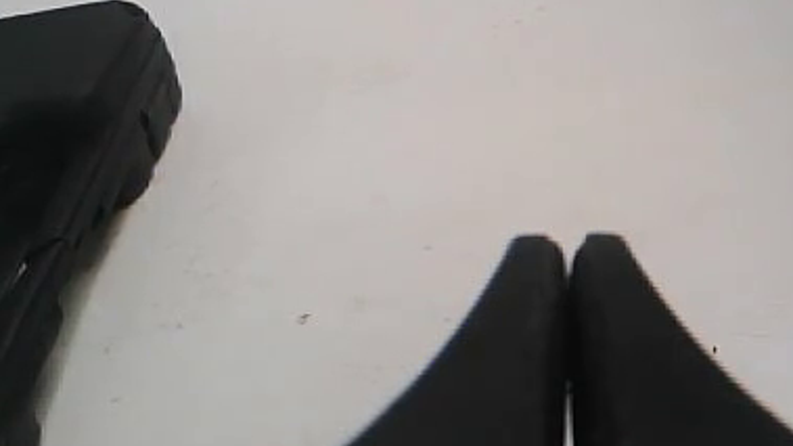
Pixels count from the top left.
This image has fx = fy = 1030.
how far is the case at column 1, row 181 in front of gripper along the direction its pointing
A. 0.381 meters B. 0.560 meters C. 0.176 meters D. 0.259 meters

D

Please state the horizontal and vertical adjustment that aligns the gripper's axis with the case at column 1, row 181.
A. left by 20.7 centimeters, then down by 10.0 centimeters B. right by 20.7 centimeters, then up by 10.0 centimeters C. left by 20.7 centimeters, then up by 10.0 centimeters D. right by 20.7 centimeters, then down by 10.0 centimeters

A

